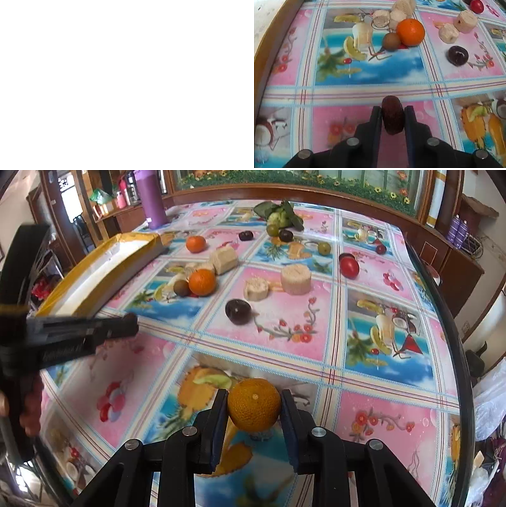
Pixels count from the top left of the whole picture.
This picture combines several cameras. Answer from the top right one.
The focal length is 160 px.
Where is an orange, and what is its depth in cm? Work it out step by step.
Pixel: (411, 32)
Opposite edges: (404, 19), (418, 45)
Size in the image = sqrt((418 - 404)^2 + (45 - 19)^2) = 30 px
Physical size ≈ 3.5 cm
Depth = focal length * physical size / size in the image = 160 * 3.5 / 30 = 18.7 cm
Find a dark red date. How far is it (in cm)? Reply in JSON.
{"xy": [392, 118], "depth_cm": 10.8}
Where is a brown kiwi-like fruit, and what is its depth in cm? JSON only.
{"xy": [391, 41], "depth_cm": 17.8}
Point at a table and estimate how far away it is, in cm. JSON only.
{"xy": [347, 95], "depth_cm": 15.0}
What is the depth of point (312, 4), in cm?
21.4
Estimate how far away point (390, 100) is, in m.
0.116
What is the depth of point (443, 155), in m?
0.063
